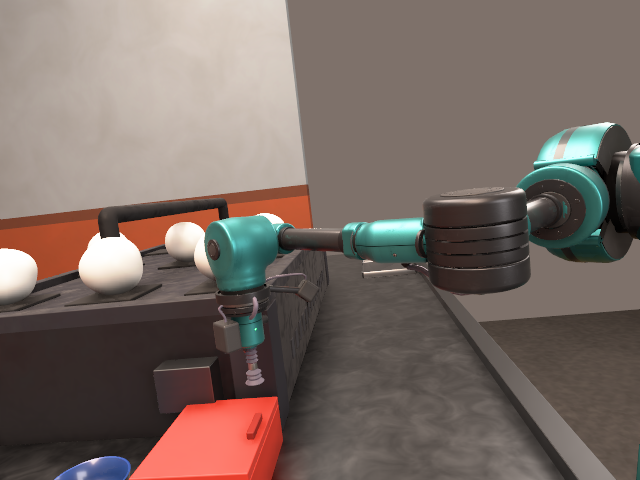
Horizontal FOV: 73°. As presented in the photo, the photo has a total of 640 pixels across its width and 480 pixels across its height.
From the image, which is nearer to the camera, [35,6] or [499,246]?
[499,246]

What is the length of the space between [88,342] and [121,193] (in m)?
2.650

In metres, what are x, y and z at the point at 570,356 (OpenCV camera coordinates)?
(1.627, 0.757, 2.829)

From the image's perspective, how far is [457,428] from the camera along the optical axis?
64.7cm

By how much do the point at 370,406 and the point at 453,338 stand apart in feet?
1.157

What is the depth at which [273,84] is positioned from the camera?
291.3 centimetres

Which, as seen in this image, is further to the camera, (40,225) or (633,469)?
(40,225)

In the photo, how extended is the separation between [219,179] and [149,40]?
104.0 cm

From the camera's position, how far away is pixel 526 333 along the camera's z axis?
3.307 meters

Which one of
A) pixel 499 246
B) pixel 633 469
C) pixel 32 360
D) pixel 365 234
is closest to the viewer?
pixel 499 246

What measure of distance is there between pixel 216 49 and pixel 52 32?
1163mm

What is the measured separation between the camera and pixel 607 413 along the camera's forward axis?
215.0 cm

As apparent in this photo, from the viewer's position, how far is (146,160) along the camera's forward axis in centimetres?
305.2

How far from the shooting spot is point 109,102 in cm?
302.6

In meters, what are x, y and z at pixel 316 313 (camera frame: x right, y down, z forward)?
(-0.010, 0.220, 1.302)

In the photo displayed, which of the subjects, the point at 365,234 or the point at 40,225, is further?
the point at 40,225

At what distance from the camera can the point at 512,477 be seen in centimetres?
53.1

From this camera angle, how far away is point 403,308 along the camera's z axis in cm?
129.2

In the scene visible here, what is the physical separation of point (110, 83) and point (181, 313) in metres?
2.885

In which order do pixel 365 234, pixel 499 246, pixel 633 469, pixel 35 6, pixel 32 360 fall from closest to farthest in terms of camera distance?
pixel 499 246, pixel 365 234, pixel 32 360, pixel 633 469, pixel 35 6

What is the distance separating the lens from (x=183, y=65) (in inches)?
116.15

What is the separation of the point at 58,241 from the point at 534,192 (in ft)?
11.263

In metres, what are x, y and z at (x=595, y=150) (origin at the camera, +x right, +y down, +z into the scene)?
(0.335, -0.109, 0.529)
